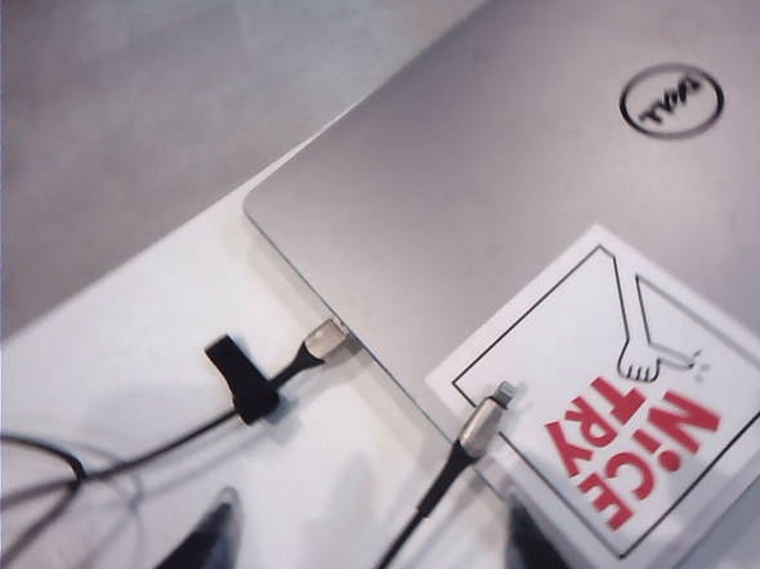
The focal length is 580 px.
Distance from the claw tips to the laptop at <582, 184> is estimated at 17.8 cm.
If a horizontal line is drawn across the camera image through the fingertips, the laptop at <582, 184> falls above it.
